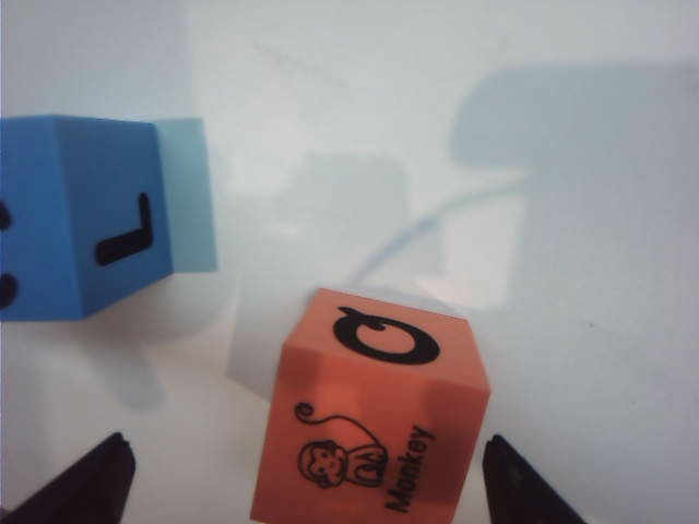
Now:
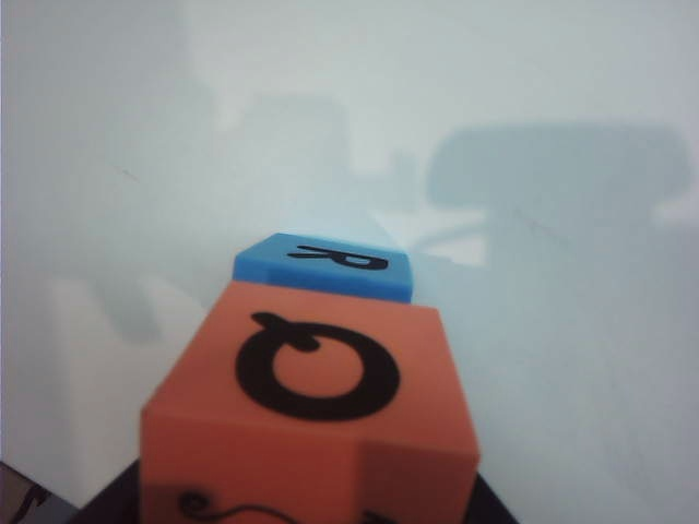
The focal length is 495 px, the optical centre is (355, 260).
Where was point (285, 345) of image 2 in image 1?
on the gripper
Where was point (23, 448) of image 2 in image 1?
out of view
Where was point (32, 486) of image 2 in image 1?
out of view
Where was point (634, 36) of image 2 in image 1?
out of view
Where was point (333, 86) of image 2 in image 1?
out of view
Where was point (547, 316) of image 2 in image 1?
[319, 164]
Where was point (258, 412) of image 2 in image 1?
moved
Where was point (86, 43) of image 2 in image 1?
out of view
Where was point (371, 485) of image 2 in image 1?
moved
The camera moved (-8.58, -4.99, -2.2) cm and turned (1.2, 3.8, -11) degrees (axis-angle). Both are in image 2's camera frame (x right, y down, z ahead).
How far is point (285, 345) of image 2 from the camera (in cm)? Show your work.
Same point in image 1: it moves with the camera, so can't triangulate
Depth by eye ≈ 9.3 cm
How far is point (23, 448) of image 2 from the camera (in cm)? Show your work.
Same point in image 1: out of view, so can't triangulate
Depth by eye ≈ 21.0 cm
